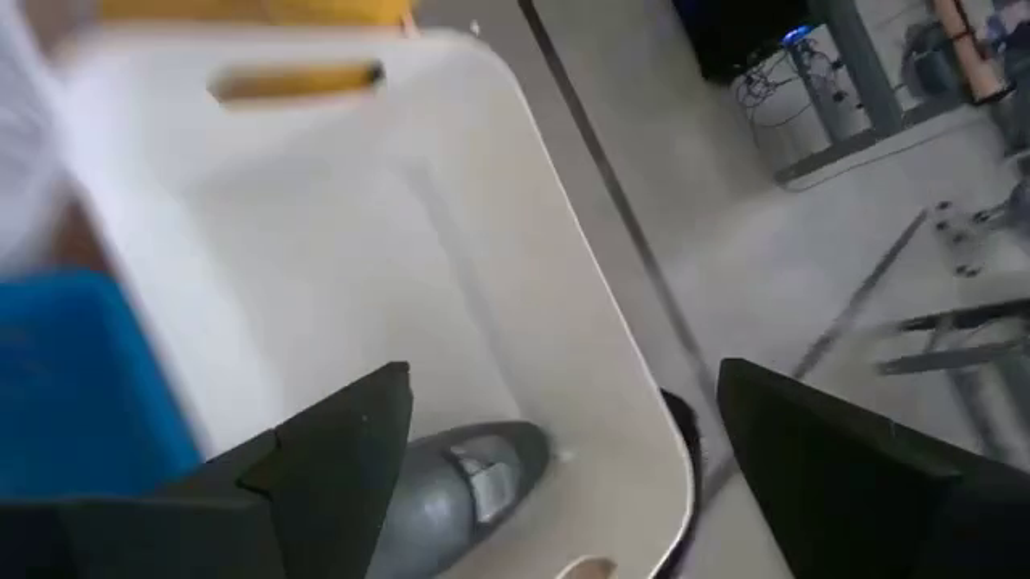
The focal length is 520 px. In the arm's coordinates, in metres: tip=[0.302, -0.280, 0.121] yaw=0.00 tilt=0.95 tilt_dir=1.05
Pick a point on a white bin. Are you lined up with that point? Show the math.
White bin: pixel (322, 274)
Where the gripper would land if it went straight down: (366, 443)
Offset right in the picture ≈ -0.028 m
Offset up in the picture ≈ 0.065 m
Picture right, in the arm's axes = (cos(yaw), sin(yaw)) = (cos(0.00), sin(0.00)) = (1.000, 0.000)
Picture up, in the arm's axes = (-sin(yaw), cos(yaw)) = (0.000, 1.000)
Move = offset right × picture right + offset up × picture up = -0.028 × (1.000, 0.000) + 0.065 × (0.000, 1.000) = (-0.028, 0.065) m
New position = tip + move = (0.302, -0.280) + (-0.028, 0.065) = (0.274, -0.215) m
Distance to move = √((-0.028)² + 0.065²) = 0.071 m
Lined up (within 0.02 m)? 0.071 ≥ 0.02, so no
